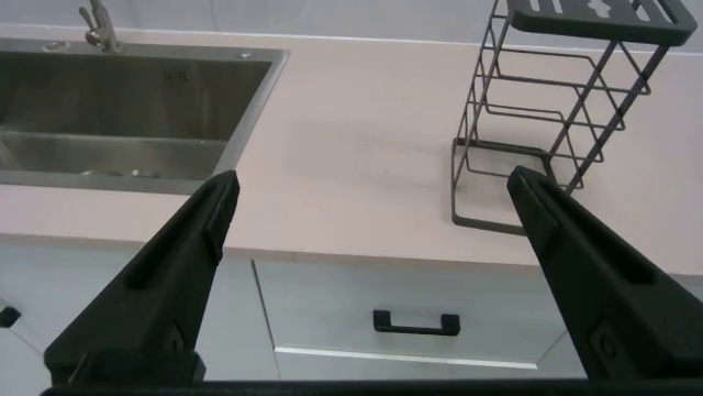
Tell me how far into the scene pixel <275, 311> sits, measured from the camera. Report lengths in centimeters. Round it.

41 cm

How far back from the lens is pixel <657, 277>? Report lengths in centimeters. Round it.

8 cm

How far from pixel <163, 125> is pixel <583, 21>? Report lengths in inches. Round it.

27 in

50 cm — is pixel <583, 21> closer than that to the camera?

yes

